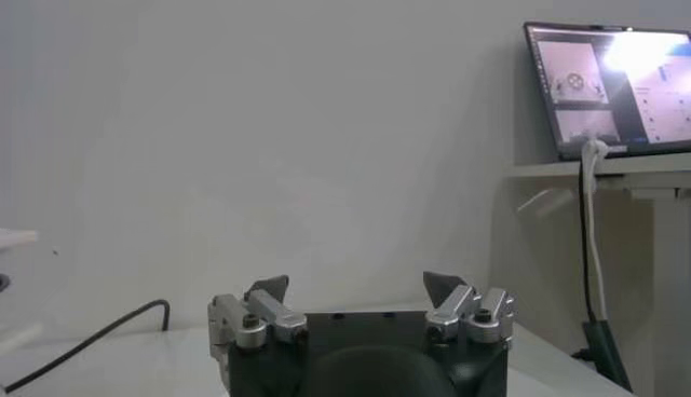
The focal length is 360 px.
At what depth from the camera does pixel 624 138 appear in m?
0.576

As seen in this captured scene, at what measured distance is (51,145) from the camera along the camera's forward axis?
0.485 meters

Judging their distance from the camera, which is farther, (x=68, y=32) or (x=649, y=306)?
(x=649, y=306)

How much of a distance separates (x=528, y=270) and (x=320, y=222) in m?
0.393

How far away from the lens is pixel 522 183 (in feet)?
2.070

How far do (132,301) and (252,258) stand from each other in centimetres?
18.3

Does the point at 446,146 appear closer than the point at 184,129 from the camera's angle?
No

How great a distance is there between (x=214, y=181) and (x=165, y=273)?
15.4 cm

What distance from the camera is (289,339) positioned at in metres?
0.148

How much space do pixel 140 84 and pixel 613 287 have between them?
881 mm

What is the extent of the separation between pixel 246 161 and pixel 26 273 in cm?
33.9

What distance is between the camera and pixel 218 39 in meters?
0.520

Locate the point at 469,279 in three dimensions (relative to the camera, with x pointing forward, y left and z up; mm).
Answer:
(627, -213, -132)

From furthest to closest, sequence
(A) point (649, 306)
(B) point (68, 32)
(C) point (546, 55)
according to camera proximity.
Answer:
(A) point (649, 306) → (C) point (546, 55) → (B) point (68, 32)

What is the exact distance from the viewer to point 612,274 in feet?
2.188

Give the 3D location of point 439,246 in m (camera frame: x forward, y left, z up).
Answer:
(0.612, -0.157, -0.071)

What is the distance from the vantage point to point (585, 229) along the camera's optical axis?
16.91 inches

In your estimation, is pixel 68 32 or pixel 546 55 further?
pixel 546 55

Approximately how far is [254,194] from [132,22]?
11.59 inches

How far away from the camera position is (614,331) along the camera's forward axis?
0.677m

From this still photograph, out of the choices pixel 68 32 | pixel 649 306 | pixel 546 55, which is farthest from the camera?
pixel 649 306

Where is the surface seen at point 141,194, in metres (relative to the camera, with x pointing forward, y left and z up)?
(0.513, 0.300, 0.015)

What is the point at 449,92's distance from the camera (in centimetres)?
59.9
